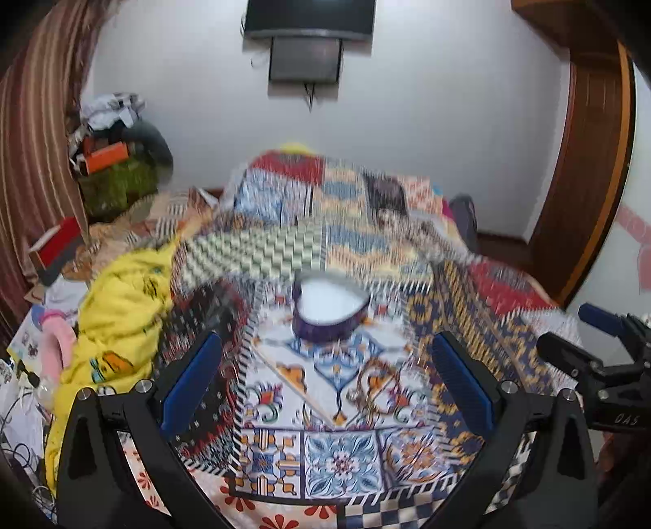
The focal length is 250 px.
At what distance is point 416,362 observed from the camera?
26.8 centimetres

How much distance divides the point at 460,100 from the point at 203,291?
175.4cm

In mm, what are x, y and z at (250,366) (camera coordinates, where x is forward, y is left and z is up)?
(240, 81, -110)

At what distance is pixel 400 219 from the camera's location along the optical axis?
0.733 metres

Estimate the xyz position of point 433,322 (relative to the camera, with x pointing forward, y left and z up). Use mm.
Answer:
(330, -155, -87)

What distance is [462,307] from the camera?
13.72 inches

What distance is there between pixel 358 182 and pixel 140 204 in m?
0.986

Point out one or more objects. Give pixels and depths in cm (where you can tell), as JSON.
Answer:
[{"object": "television", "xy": [309, 18]}, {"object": "patterned bedspread", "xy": [342, 447], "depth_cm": 17.6}, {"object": "yellow blanket", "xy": [118, 309], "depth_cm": 33.2}]

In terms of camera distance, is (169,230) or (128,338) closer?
(128,338)

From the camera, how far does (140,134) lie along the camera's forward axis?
1042 millimetres

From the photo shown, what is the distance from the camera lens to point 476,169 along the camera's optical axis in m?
1.490

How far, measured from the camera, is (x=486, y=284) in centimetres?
37.4

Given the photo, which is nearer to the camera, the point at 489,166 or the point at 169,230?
the point at 169,230

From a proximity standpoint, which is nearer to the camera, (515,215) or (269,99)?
(269,99)

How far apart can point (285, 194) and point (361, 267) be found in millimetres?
425

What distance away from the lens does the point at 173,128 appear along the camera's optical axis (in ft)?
4.128

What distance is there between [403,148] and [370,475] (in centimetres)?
164.1

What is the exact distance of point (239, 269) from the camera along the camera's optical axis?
348 mm
